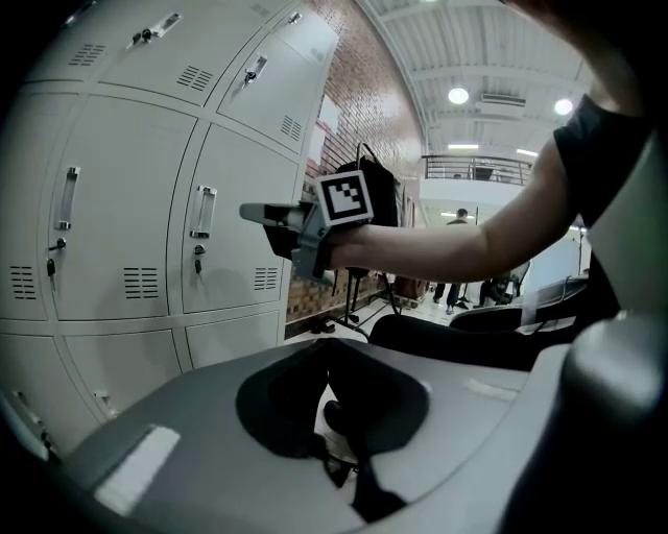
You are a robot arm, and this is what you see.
Operator: Let me know the depth of the spot at pixel (438, 252).
Robot: approximately 19.5 centimeters
Operator: The spot at pixel (405, 290) — depth?
Robot: approximately 262.9 centimeters
Operator: What's the as-the-crow-flies distance from the spot at pixel (423, 260) to the spot at pixel (438, 252)?
Robot: approximately 2.5 centimeters
Operator: Estimate the camera's range to the spot at pixel (421, 264).
Robot: approximately 20.3 centimeters
Operator: Please tell me the depth of the spot at pixel (423, 260) as seen from the camera.
Robot: approximately 20.1 centimeters
Operator: How far off is the spot at pixel (394, 265) from whoever took this picture?
Robot: approximately 21.3 centimeters
